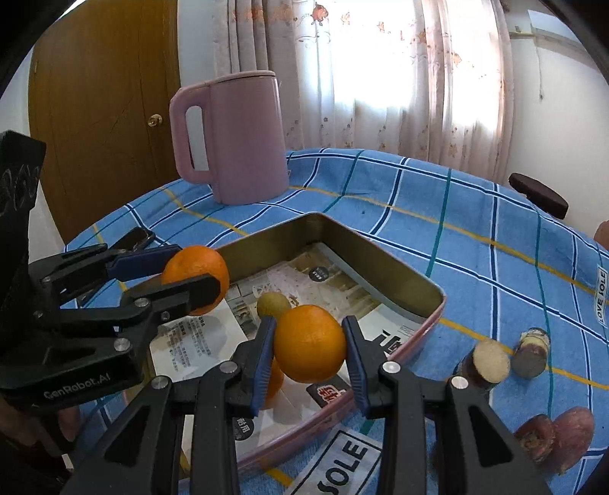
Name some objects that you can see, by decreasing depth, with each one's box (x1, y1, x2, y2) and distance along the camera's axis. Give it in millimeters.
1. pink electric kettle: [169, 70, 288, 204]; 308 mm
2. small green fruit: [257, 292, 291, 321]; 165 mm
3. rectangular metal tray: [217, 213, 445, 473]; 161 mm
4. cut root vegetable piece: [472, 339, 510, 384]; 105 mm

